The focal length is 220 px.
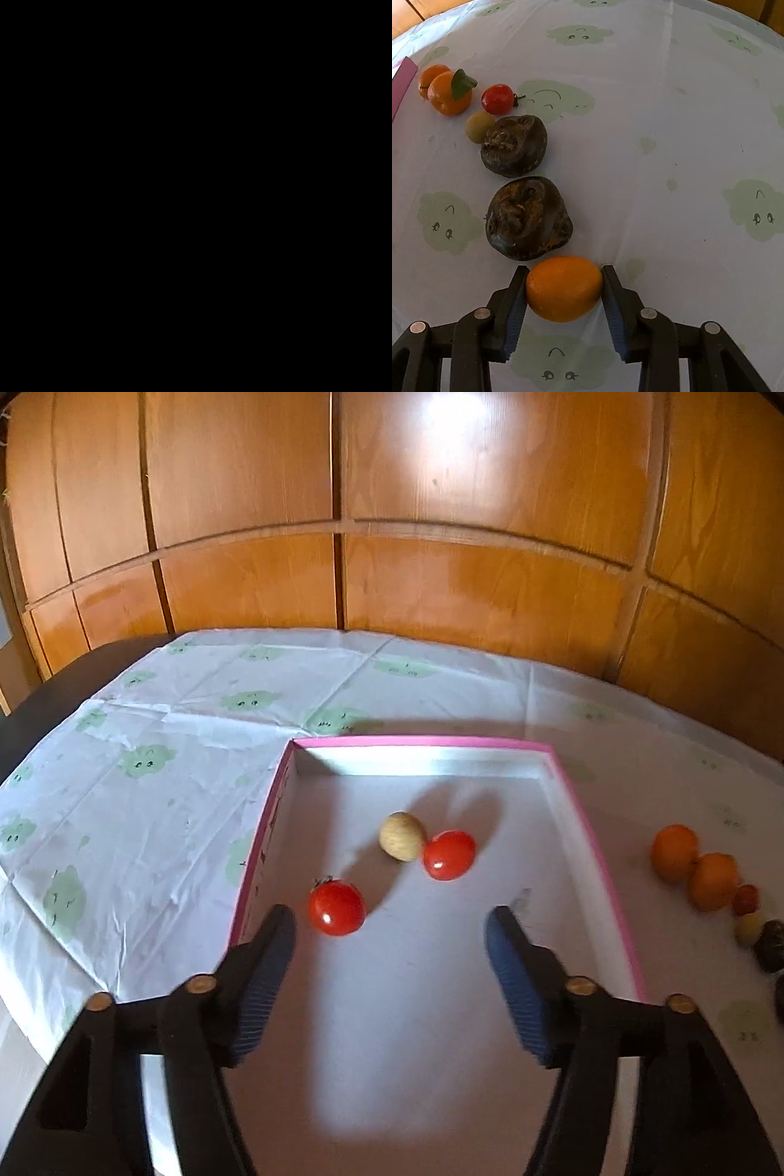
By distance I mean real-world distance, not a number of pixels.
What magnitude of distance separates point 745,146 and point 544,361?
0.677ft

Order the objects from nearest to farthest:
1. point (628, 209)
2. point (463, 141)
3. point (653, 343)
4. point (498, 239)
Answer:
1. point (653, 343)
2. point (498, 239)
3. point (628, 209)
4. point (463, 141)

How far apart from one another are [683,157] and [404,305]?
0.246 metres

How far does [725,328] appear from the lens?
103 mm

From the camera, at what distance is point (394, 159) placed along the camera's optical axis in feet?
0.531

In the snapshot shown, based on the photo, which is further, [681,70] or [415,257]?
[681,70]

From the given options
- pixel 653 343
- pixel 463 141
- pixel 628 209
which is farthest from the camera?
pixel 463 141

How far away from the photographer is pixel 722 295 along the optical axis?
0.110 metres

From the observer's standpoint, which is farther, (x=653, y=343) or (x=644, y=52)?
(x=644, y=52)

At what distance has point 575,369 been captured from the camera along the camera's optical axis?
0.339ft

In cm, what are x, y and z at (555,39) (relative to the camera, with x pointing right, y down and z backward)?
(-2.8, -16.1, -18.3)

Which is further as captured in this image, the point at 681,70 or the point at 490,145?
the point at 681,70

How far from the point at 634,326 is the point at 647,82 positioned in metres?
0.166

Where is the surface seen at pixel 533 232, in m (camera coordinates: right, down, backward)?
(-0.027, 0.018, -0.106)

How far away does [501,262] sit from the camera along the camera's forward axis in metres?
0.127

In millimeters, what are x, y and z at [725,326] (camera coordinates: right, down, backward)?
(92, 80, -104)

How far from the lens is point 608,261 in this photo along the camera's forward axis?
12.3 centimetres

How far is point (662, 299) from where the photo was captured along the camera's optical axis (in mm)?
114

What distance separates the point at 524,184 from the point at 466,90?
104 millimetres

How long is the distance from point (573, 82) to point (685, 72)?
0.324 ft

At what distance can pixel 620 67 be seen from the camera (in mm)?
163

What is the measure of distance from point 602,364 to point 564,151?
0.138 m

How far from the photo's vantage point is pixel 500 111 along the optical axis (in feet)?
0.494
